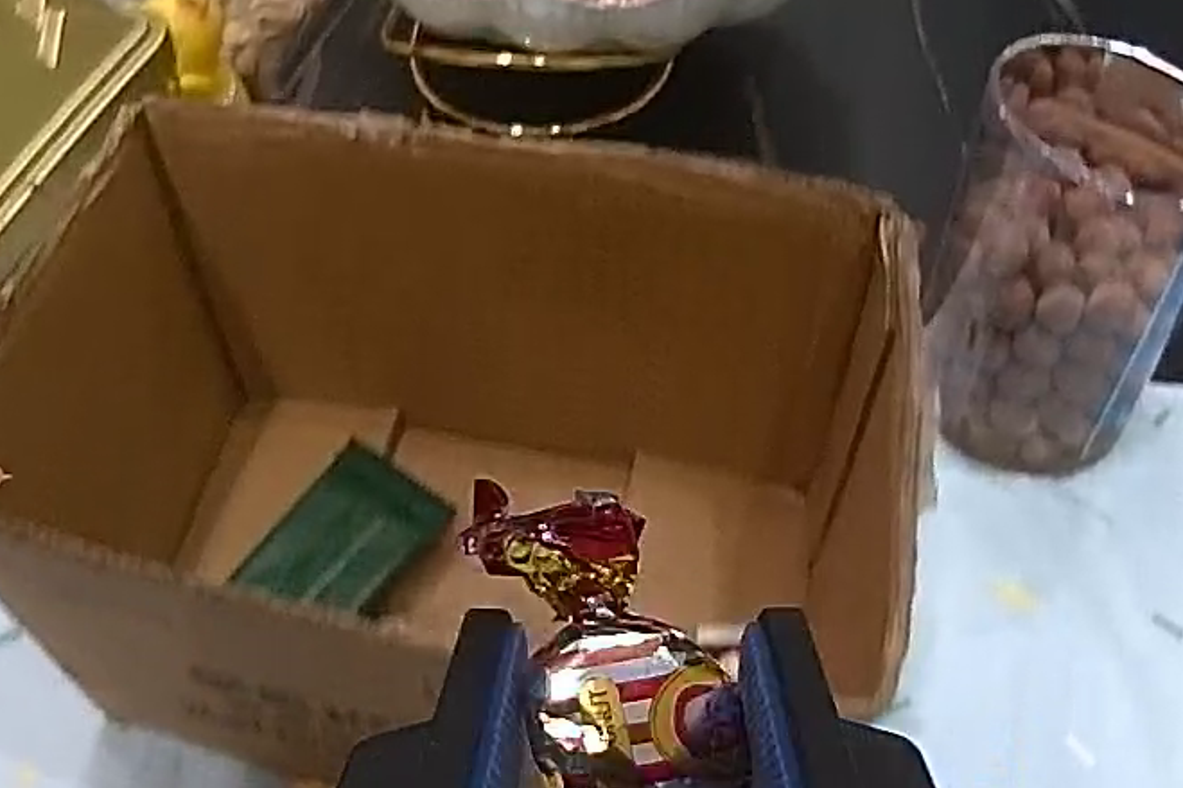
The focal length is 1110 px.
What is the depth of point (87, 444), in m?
0.311
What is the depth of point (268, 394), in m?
0.419
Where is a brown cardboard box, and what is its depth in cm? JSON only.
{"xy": [690, 334], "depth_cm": 34.8}
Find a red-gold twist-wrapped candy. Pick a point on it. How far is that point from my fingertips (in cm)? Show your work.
Where the fingertips would meet: at (640, 649), depth ~ 12.9 cm
Red-gold twist-wrapped candy: at (630, 708), depth ~ 10.5 cm
Ahead = object depth - fingertip depth = 10.5 - 12.9 = -2.4 cm
Right of the fingertips ~ -0.1 cm
Down from the fingertips ~ -0.1 cm
Distance = sqrt(ahead**2 + right**2 + down**2) = sqrt((-2.4)**2 + (-0.1)**2 + (-0.1)**2) = 2.4 cm
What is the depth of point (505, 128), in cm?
54.7
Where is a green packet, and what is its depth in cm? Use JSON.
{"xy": [361, 521], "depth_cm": 37.0}
